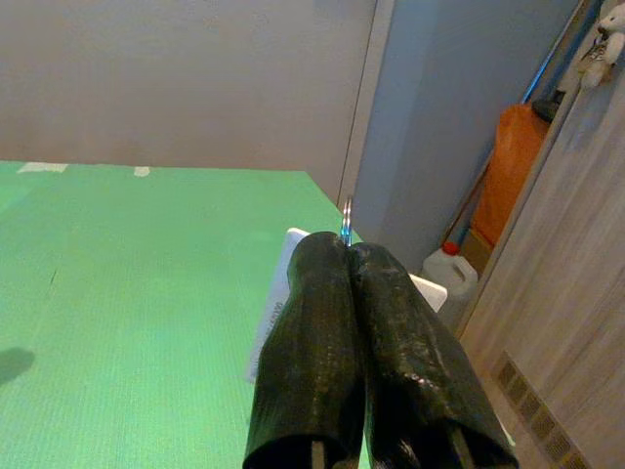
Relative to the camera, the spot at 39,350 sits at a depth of 9.6 inches.
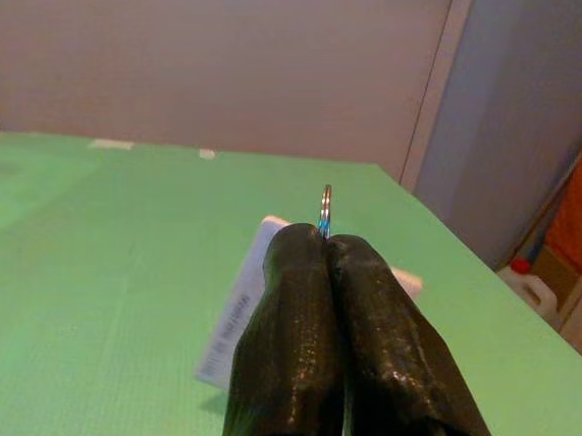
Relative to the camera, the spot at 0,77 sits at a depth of 33.2 inches.
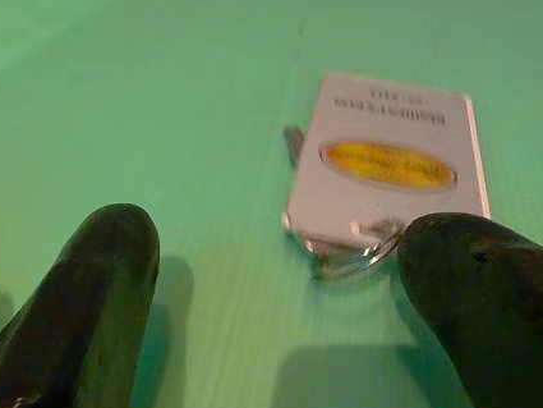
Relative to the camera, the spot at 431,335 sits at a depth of 4.4 inches.
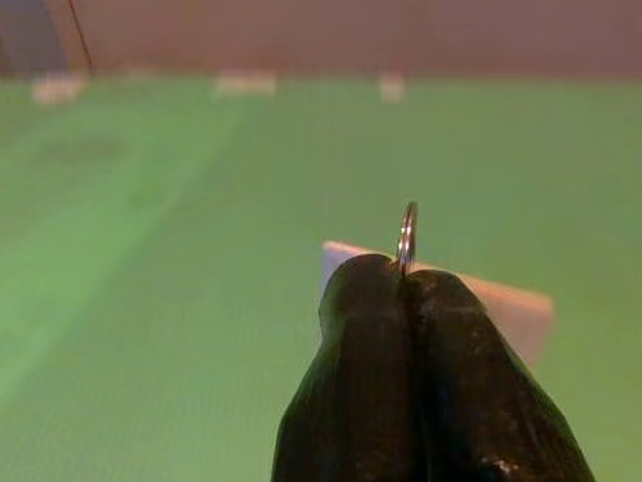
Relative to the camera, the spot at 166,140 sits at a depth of 13.4 inches.
